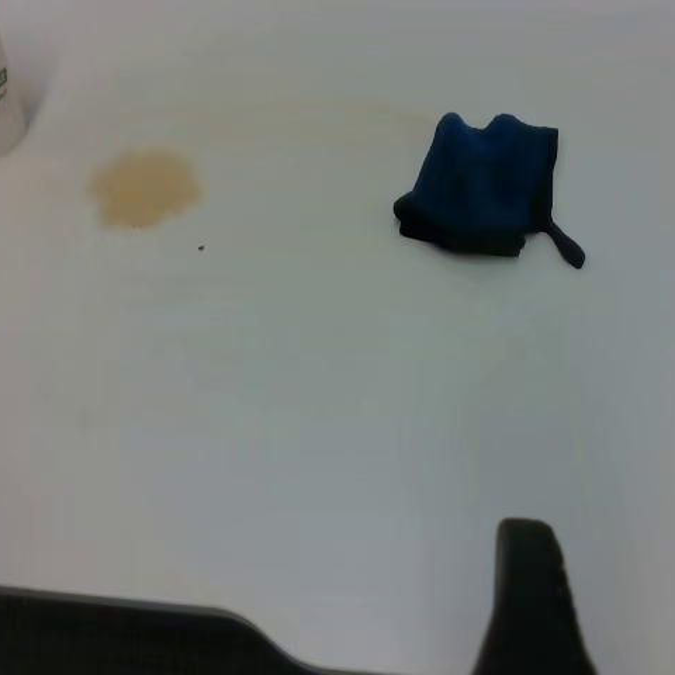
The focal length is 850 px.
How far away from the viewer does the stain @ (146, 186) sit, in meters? approximately 0.63 meters
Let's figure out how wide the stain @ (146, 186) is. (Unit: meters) approximately 0.07 meters
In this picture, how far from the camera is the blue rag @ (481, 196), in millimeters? approximately 603 millimeters
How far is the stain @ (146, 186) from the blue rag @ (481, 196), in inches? approximately 10 inches
